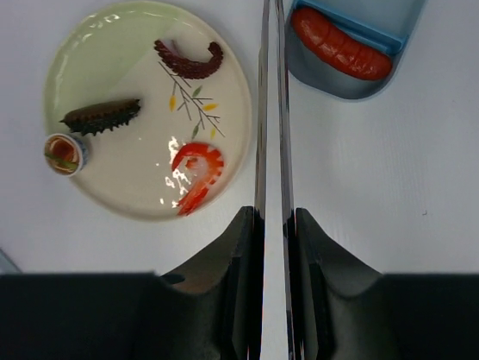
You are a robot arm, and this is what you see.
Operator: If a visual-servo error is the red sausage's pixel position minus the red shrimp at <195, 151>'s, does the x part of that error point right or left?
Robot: Right
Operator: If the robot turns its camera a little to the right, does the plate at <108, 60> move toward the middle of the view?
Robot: No
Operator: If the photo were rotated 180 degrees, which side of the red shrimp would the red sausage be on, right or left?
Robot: Left
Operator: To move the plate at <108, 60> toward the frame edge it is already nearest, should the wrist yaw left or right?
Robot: Right
